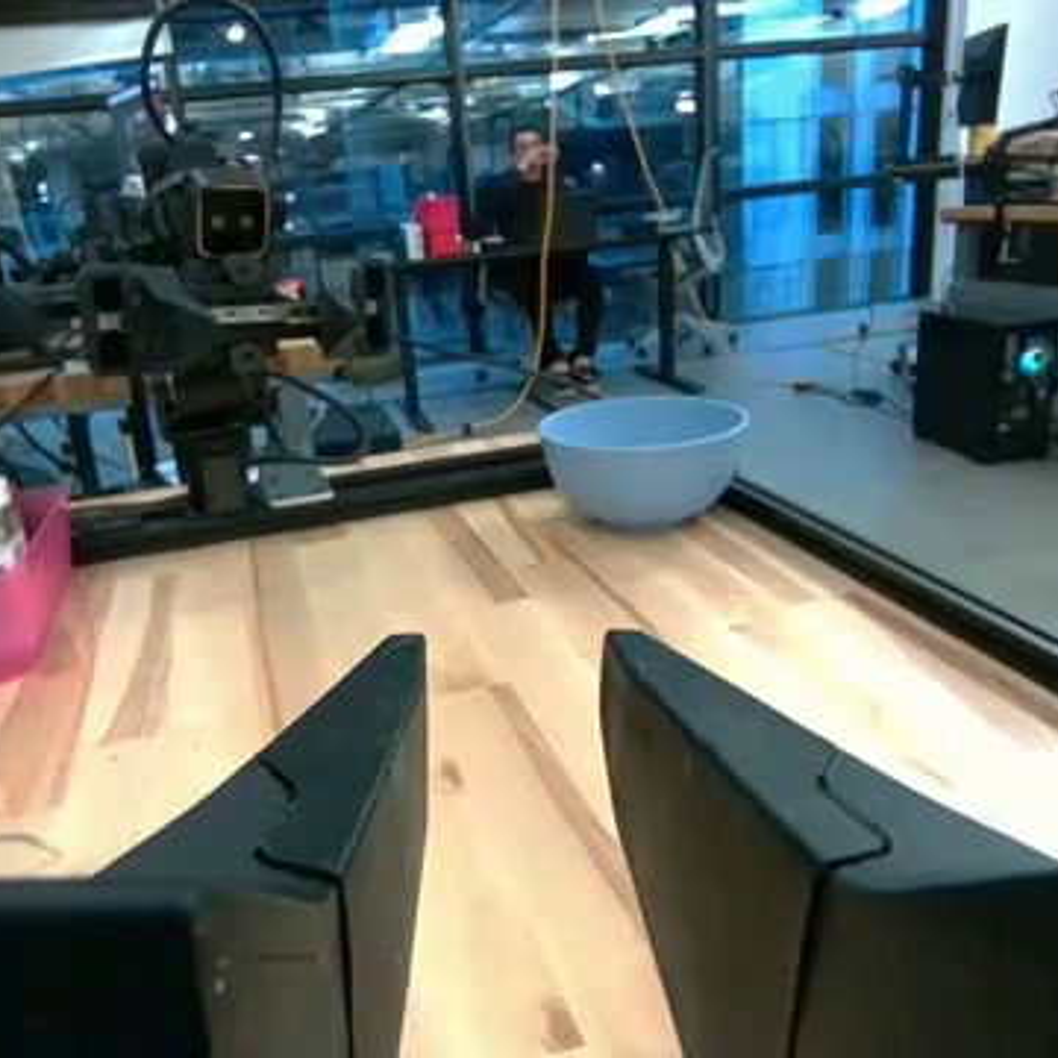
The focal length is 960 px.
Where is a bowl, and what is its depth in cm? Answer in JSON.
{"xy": [665, 454], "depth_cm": 63.2}
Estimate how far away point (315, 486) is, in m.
0.78
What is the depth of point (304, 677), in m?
0.53
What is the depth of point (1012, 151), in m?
3.40
